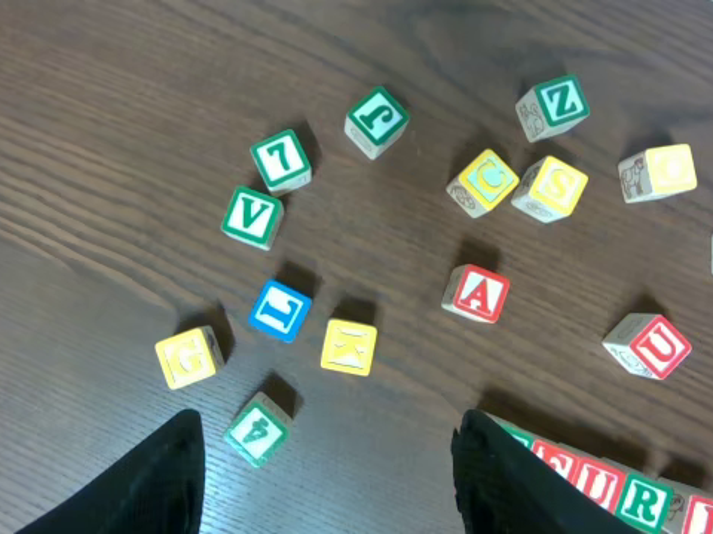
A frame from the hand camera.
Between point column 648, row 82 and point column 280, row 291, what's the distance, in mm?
That's roughly 302 mm.

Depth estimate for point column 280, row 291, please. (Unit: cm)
29.3 cm from the camera.

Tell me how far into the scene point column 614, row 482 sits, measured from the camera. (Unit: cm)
It's roughly 30.1 cm from the lens.

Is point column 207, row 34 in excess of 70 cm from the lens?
No.

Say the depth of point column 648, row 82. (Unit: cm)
Point column 648, row 82 sits about 35.7 cm away.

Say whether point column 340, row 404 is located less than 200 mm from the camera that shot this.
No.

